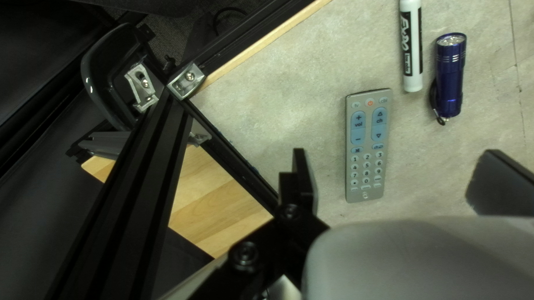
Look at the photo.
If the camera wanted to lean toward the remote, which way would it lean, right or left? Return JSON. -> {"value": "right"}
Which half of the picture (right or left) would you mask so that the remote disappears? Return JSON. -> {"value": "right"}
